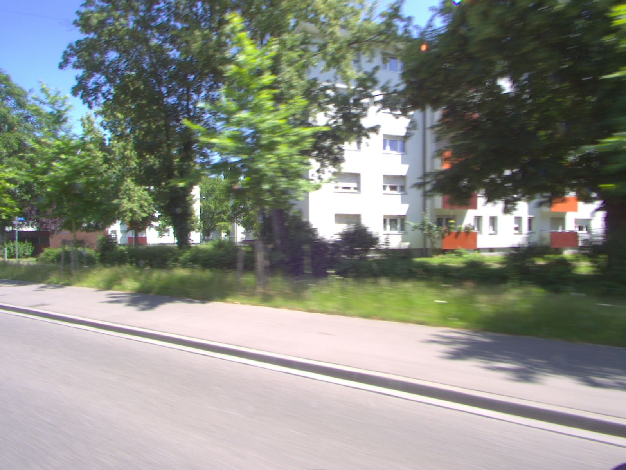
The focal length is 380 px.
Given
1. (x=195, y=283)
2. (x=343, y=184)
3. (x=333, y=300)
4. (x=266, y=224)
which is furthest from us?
(x=343, y=184)

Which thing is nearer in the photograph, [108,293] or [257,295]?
[257,295]

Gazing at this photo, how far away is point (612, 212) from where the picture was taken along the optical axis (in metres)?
11.3

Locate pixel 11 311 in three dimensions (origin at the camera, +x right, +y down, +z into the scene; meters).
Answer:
(-6.62, 1.62, 8.50)

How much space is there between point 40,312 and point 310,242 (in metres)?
7.55

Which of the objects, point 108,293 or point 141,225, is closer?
point 108,293

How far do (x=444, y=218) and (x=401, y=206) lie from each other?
3.46 meters

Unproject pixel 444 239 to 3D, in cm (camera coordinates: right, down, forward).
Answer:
(894, 26, 2594)

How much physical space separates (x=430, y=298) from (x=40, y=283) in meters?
12.4

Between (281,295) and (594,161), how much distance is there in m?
10.3

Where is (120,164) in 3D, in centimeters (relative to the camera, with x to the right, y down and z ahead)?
(-1161, -410, 2340)

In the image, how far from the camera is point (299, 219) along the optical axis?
16499 mm

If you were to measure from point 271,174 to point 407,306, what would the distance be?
388 cm

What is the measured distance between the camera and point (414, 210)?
26926 mm

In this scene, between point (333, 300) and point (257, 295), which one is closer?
point (333, 300)

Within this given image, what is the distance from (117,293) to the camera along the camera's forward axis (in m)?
10.00

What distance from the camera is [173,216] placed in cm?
1689

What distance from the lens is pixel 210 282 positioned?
31.2 feet

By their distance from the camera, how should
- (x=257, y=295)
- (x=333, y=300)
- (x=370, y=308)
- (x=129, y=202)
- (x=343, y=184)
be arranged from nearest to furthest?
(x=370, y=308) → (x=333, y=300) → (x=257, y=295) → (x=129, y=202) → (x=343, y=184)

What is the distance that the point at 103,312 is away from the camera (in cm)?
779

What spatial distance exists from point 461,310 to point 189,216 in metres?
13.5

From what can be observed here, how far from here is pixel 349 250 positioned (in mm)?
12997

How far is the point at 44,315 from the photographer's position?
787cm
